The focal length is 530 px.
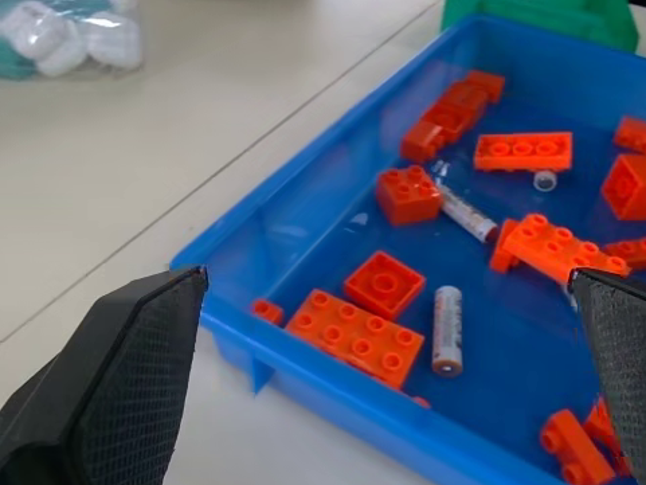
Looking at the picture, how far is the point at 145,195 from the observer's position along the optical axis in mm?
333

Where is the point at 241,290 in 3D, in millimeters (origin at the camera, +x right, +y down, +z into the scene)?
(-38, 23, 250)

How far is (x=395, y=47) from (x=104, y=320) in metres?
0.479

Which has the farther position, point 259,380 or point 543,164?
point 543,164

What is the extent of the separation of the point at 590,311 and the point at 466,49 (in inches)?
14.18

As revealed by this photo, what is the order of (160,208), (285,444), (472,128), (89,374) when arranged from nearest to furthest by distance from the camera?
(89,374) → (285,444) → (160,208) → (472,128)

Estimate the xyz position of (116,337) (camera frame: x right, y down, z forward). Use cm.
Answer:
(-2.6, 1.2, 6.8)

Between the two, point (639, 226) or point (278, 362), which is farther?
point (639, 226)

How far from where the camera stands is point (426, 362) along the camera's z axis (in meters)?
0.242

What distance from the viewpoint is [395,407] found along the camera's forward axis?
173 mm

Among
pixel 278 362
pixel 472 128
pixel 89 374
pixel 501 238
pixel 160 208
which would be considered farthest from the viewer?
pixel 472 128

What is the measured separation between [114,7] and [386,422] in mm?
418

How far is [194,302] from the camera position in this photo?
9.6cm

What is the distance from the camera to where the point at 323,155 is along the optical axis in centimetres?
27.4

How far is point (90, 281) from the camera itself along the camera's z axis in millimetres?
282

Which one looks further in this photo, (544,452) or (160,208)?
(160,208)

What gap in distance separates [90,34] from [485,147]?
31.5 cm

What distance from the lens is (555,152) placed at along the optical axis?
0.328 metres

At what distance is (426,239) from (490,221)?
38 mm

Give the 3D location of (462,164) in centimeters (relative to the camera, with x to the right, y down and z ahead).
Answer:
(9.3, -5.2, 35.2)

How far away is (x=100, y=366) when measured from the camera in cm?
6.4

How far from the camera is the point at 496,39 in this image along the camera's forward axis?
408 mm

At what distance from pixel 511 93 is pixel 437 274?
0.216 meters
